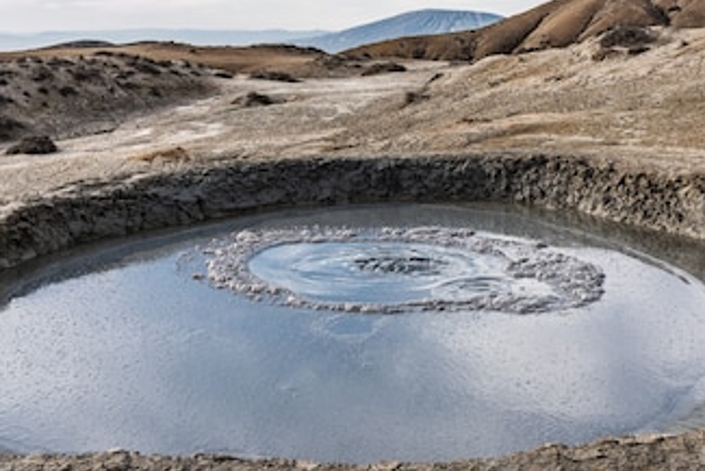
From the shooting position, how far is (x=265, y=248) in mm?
14422

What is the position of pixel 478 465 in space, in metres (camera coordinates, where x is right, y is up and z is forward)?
(0.84, -1.52, 5.68)

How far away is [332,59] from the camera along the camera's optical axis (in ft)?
191

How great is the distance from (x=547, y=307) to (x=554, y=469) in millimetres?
5677

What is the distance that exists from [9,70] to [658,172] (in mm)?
26918

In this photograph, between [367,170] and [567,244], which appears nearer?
[567,244]

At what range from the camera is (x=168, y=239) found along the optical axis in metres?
15.3

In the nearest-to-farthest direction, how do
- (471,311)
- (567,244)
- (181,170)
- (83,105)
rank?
(471,311)
(567,244)
(181,170)
(83,105)

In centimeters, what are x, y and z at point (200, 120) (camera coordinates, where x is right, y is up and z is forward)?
(-543, 415, 3011)

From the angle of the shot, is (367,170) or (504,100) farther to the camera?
(504,100)

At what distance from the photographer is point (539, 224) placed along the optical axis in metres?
15.5

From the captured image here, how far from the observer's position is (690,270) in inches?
499

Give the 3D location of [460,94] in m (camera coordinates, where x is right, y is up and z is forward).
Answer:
(3.88, 5.04, 29.51)

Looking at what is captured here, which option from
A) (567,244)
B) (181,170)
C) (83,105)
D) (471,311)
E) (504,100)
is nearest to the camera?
(471,311)

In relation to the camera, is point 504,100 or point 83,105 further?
point 83,105

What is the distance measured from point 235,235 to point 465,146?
7075 mm

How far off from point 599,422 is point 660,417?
0.62 metres

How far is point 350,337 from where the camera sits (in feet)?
33.3

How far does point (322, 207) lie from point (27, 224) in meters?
5.75

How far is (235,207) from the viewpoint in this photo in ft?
56.5

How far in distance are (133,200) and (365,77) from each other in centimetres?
3213

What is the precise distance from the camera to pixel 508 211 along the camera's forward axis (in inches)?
653

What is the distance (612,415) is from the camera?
25.9 ft
